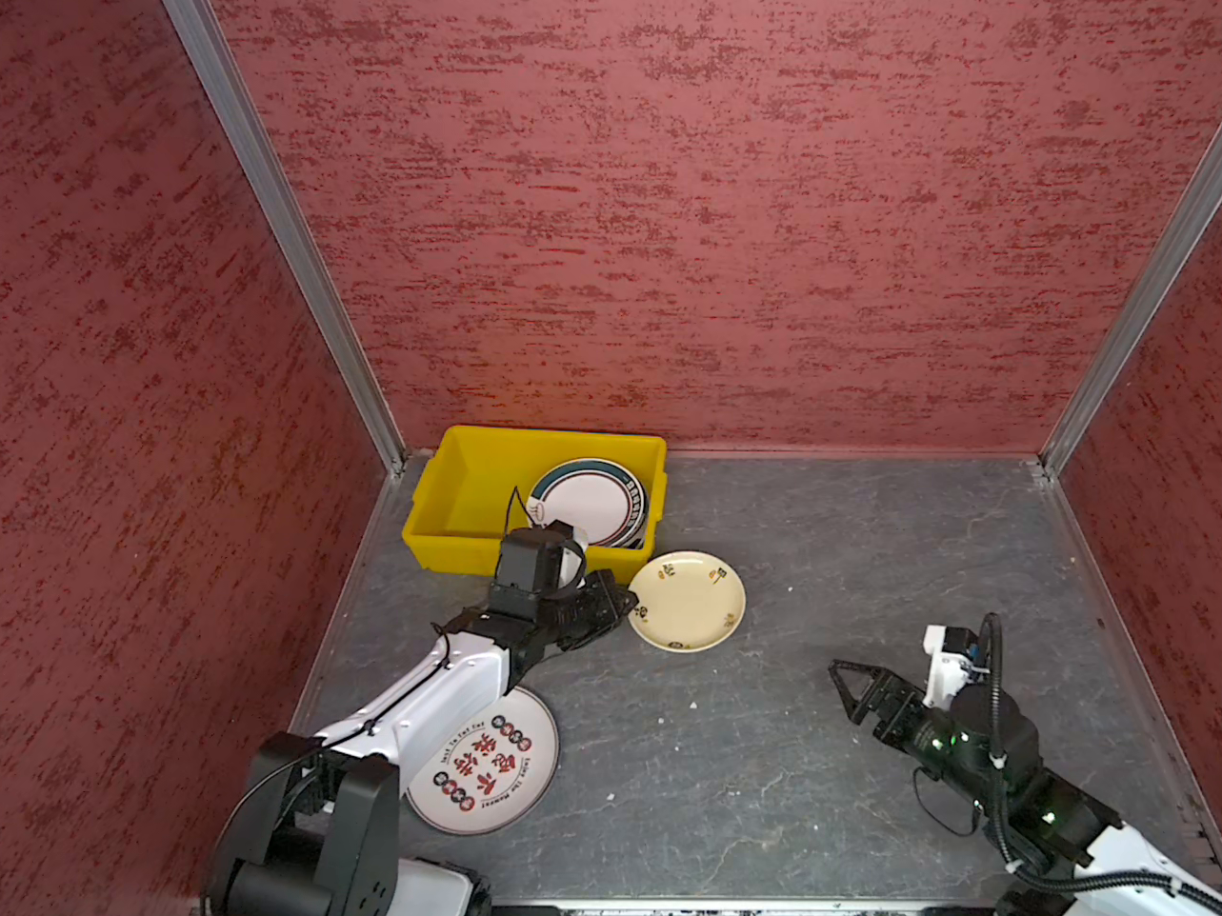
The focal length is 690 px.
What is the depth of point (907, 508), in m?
1.18
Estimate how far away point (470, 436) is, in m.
1.16
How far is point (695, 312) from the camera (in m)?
1.05
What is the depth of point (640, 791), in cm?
86.3
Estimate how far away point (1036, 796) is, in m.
0.62
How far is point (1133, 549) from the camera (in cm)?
108.0
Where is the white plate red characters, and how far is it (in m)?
(499, 776), 0.868 m
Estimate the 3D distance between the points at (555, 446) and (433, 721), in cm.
71.4
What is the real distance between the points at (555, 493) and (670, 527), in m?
0.19
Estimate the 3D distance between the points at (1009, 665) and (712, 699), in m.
0.43
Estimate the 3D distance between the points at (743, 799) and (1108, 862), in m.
0.42
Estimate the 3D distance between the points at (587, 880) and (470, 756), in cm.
21.7
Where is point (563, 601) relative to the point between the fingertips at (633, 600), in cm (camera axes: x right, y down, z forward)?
-6.6, -1.4, -13.0
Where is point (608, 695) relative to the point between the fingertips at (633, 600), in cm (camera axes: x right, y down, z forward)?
-4.1, 13.8, 6.0
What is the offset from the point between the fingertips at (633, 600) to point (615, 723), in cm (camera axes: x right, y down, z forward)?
-2.7, 16.8, 3.2
